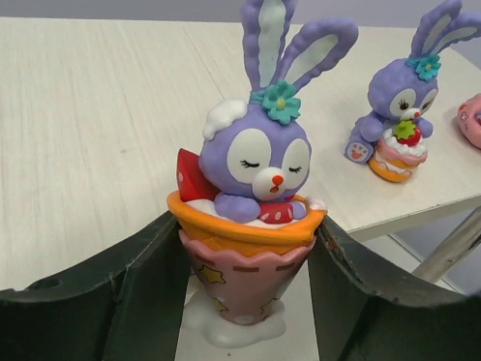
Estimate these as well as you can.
Is the strawberry cake at (x=401, y=152) lost if only the left half of the frame is kept?
yes
If the camera swivels sideways, in which direction, left or right, is the purple long-eared bunny at (x=403, y=91) lost before it is ever centred?
left
In top-left-origin pixel coordinates, would checking whether the y of the purple long-eared bunny at (x=403, y=91) exceeds the y of the strawberry cake at (x=401, y=152) return true?
no
